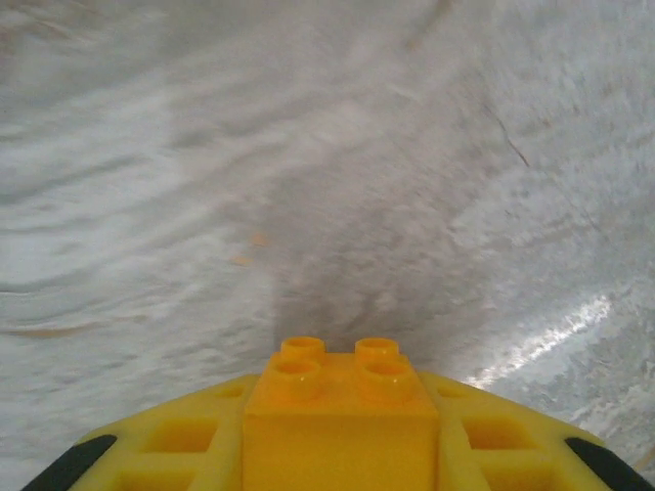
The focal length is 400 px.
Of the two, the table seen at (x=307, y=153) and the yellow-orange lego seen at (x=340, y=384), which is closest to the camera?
the yellow-orange lego
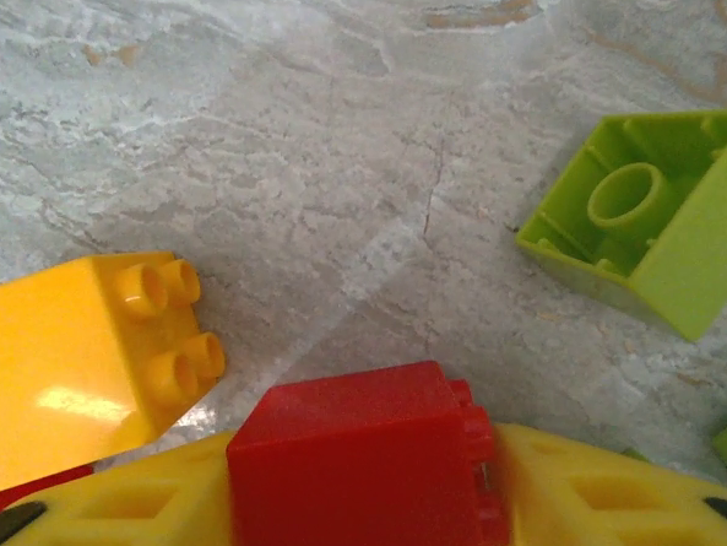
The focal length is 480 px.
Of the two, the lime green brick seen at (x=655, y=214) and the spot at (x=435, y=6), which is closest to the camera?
the lime green brick seen at (x=655, y=214)
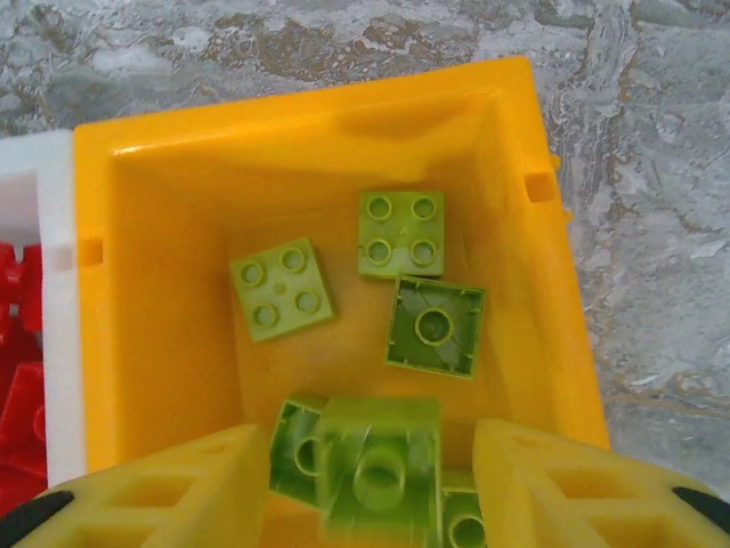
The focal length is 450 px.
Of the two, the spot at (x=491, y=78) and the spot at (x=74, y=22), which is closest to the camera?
the spot at (x=491, y=78)
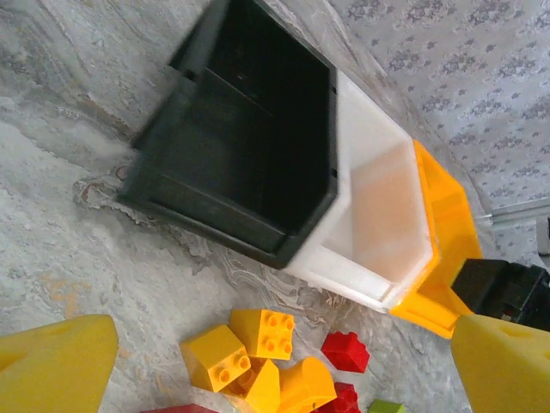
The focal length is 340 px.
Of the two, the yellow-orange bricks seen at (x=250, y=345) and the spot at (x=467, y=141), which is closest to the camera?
the yellow-orange bricks seen at (x=250, y=345)
